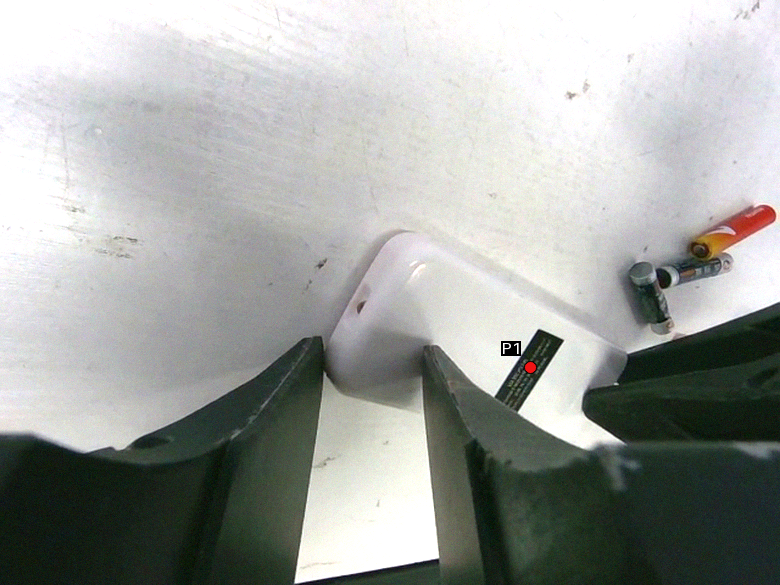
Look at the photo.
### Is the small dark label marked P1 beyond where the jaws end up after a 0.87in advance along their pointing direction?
No

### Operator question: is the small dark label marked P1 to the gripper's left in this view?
No

